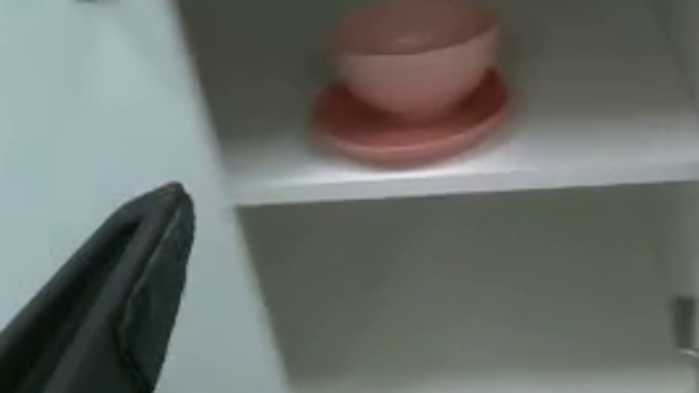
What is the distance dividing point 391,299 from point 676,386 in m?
0.32

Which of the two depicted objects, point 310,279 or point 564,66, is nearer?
point 564,66

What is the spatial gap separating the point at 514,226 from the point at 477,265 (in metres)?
0.07

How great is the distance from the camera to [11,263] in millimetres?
728

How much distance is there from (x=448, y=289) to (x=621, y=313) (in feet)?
0.63

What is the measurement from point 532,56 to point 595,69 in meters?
0.06

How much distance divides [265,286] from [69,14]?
48.0 centimetres

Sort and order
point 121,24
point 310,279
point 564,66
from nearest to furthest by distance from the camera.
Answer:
point 121,24
point 564,66
point 310,279

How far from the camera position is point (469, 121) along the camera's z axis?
26.06 inches

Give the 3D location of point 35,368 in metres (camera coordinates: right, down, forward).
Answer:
(-0.033, 0.019, 0.095)

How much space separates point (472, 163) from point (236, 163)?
0.630 ft

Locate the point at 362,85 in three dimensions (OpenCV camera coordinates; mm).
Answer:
(14, -86, 680)

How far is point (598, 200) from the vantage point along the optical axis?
3.206 ft

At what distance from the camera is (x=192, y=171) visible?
634mm

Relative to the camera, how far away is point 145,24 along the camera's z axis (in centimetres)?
57.4

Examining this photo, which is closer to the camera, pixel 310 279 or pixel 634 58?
pixel 634 58

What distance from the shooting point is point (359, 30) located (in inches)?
29.14

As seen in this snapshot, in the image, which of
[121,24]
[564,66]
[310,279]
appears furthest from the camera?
[310,279]

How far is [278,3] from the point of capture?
3.101 ft

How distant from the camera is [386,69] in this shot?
26.05 inches

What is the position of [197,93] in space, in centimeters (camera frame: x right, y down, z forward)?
(-10.2, -7.1, 61.9)

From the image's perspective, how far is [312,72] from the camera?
0.81m
